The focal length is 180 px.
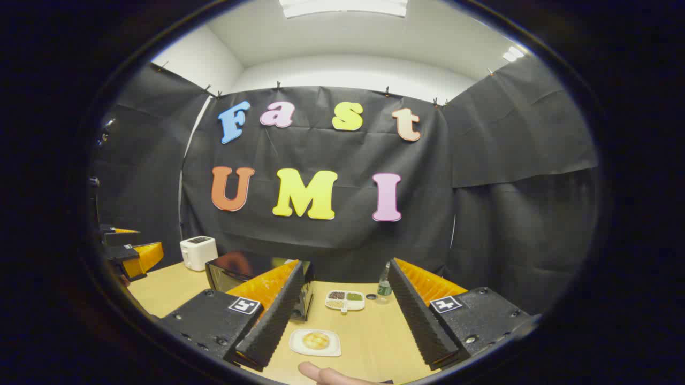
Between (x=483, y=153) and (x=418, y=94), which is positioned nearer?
(x=483, y=153)

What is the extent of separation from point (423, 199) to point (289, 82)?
142.2 cm

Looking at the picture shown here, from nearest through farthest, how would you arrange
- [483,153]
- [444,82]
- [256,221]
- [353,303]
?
[353,303] < [483,153] < [256,221] < [444,82]

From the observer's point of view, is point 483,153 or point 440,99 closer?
point 483,153

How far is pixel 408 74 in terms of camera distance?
3.945 ft

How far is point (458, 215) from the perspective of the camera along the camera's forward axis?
2.786ft

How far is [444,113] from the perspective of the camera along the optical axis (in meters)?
0.99

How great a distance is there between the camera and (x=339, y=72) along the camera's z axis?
1.19 m

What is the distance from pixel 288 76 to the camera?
3.679 ft

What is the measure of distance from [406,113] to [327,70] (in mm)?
938

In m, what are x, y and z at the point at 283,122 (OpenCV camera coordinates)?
(-0.390, -0.532, 0.956)

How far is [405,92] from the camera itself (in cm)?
107.9

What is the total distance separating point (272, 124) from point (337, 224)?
0.83 m

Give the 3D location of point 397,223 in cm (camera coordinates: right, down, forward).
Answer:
(30.9, 18.4, 93.8)

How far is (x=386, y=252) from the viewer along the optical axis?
919 mm

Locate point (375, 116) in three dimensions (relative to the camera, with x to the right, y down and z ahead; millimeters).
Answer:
(212, -600, 1012)

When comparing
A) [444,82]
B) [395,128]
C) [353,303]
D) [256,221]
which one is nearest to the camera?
[353,303]

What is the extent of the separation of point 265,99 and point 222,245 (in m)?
1.18

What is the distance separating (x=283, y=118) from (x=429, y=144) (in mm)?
974

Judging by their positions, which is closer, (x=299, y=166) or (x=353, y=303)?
(x=353, y=303)

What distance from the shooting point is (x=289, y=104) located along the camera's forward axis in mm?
965

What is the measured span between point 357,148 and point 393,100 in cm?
56.3

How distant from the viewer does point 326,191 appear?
95.1cm
